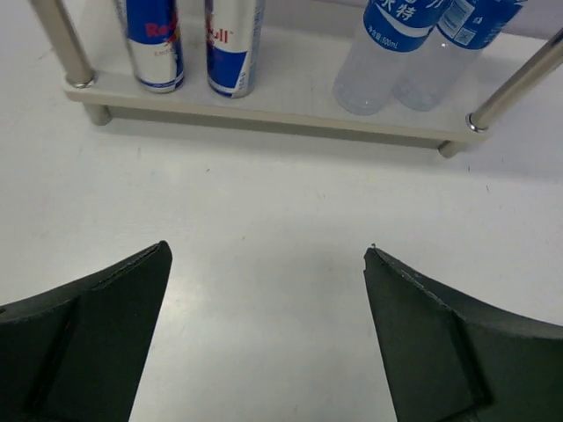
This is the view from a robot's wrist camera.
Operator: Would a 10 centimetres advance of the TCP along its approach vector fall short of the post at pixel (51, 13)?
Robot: Yes
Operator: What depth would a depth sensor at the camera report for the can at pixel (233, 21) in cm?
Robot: Roughly 29.1 centimetres
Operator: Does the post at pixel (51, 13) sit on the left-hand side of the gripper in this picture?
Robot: Yes
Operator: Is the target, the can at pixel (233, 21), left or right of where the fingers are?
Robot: Left
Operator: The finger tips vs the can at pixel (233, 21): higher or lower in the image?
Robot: Lower
